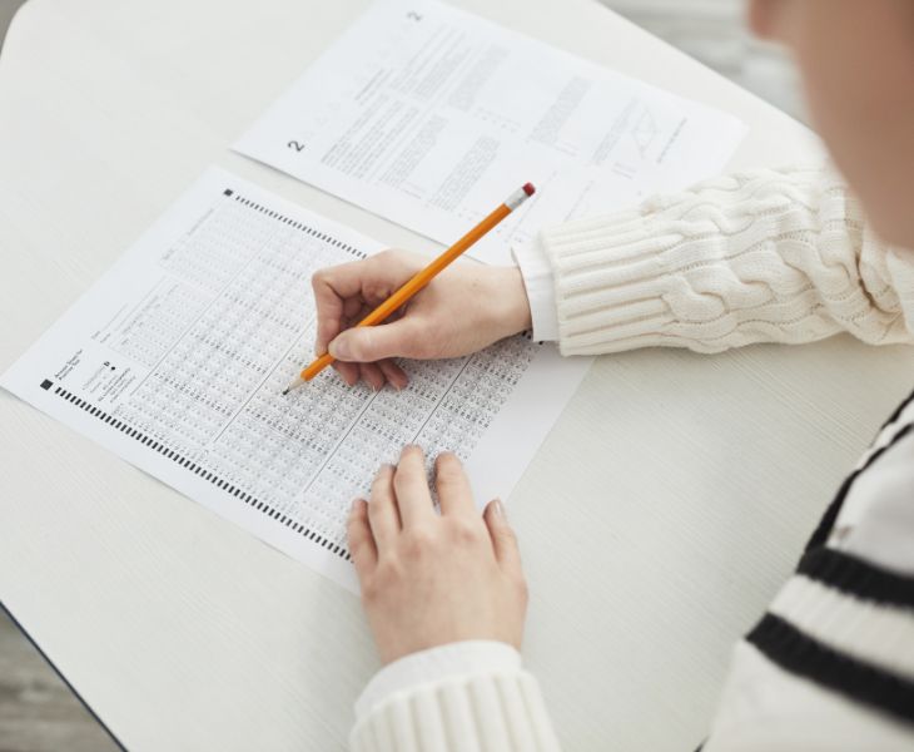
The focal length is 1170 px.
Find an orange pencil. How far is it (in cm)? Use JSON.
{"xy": [423, 276], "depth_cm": 63.5}
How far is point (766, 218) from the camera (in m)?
0.65
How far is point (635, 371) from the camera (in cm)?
65.2
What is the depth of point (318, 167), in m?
0.73
